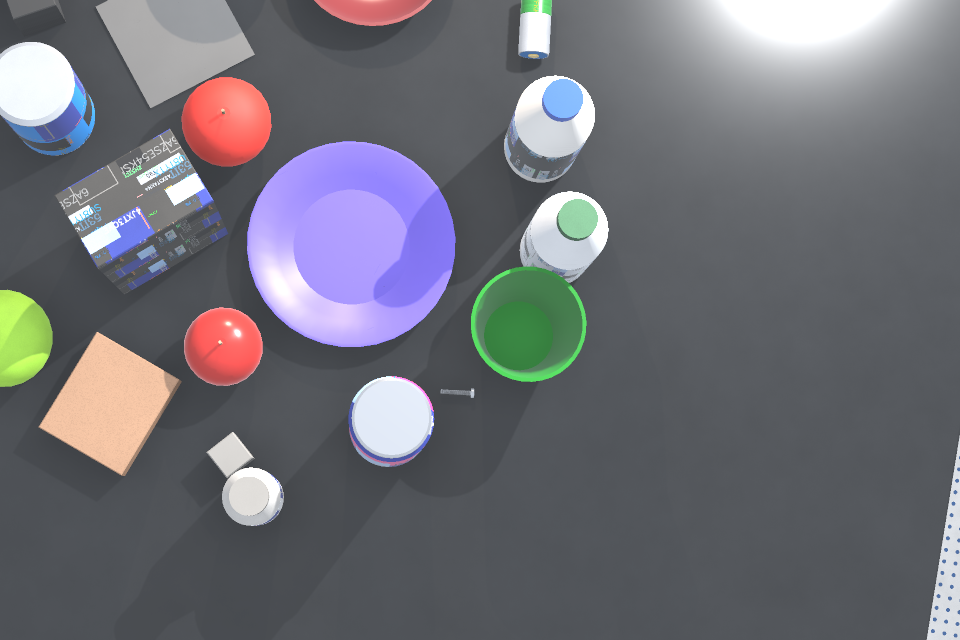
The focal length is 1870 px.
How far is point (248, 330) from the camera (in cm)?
148.9
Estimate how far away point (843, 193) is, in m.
1.583
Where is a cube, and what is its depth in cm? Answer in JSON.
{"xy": [230, 455], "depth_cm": 150.0}
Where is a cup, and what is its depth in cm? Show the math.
Pixel: (528, 324)
Opposite edges: (471, 324), (585, 324)
Apparent size = 585 - 471 = 114 px
Real size ≈ 9.0 cm
Depth = focal length · real size / apparent size = 1870 · 9.0 / 114 = 147.6 cm
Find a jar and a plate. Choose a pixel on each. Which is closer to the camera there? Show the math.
Jar: at (390, 421), depth ≈ 139.1 cm
Plate: at (351, 244), depth ≈ 154.7 cm
Comparison: 139.1 < 154.7
Closer to the camera: jar
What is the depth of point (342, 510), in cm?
152.7
